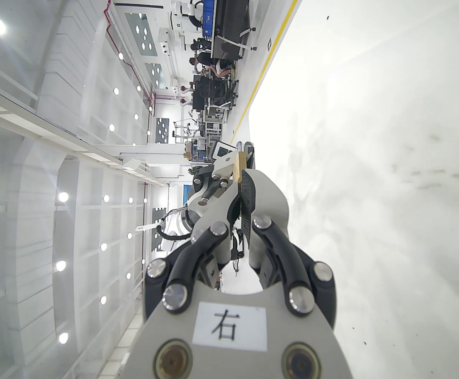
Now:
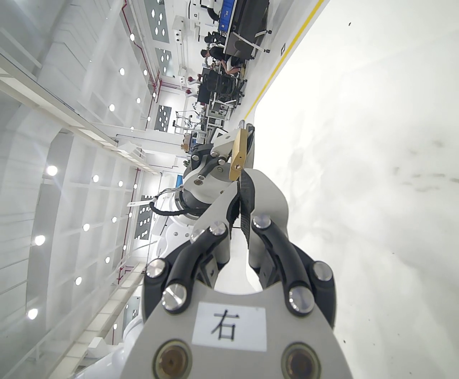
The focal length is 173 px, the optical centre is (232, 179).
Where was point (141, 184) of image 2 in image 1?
[151, 198]
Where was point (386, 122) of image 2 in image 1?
[377, 118]
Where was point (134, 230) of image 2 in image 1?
[150, 243]
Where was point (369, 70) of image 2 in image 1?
[353, 65]
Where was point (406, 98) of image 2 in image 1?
[395, 91]
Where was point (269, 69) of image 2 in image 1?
[258, 66]
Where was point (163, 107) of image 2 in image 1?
[161, 119]
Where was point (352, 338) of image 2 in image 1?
[373, 339]
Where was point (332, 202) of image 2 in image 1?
[335, 203]
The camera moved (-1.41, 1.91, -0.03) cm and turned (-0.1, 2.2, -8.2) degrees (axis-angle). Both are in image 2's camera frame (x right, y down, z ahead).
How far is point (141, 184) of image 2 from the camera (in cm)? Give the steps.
Same point in image 1: (151, 198)
Lens distortion: small
With the camera's turn undone = (151, 198) rotated by (0.1, -2.2, 8.2) degrees = (141, 186)
Shift in y = 186 - 184 = 2 px, too small to triangulate
Depth: about 599.1 cm
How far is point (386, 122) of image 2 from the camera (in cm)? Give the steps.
Same point in image 1: (377, 118)
Lens distortion: too large to triangulate
Depth: about 17.5 cm
